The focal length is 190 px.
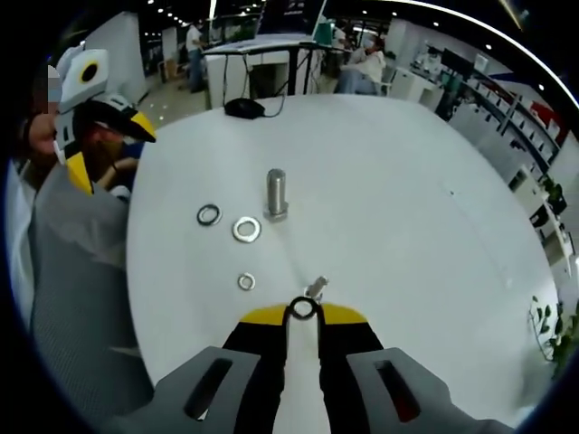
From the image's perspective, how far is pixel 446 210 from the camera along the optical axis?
285 mm

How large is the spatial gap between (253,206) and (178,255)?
0.388 ft

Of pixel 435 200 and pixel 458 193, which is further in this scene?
pixel 458 193

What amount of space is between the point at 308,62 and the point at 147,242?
2.00 m

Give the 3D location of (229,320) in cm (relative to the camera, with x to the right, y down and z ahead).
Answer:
(-6.8, 10.2, 16.9)

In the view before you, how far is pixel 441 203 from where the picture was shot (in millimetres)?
292

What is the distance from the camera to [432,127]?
0.53 metres

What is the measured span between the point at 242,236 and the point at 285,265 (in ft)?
0.21

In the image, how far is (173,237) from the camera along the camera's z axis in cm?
21.4

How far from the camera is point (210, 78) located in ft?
4.81

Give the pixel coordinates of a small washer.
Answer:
(303, 309)

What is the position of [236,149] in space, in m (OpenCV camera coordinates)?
(-0.108, -0.129, 0.321)

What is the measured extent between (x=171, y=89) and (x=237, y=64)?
318.6 centimetres

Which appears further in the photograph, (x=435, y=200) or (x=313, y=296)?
(x=435, y=200)

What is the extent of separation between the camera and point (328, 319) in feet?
0.28

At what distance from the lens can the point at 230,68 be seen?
53.87 inches

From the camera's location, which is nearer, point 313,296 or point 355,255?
point 313,296

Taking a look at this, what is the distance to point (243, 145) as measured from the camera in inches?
12.99
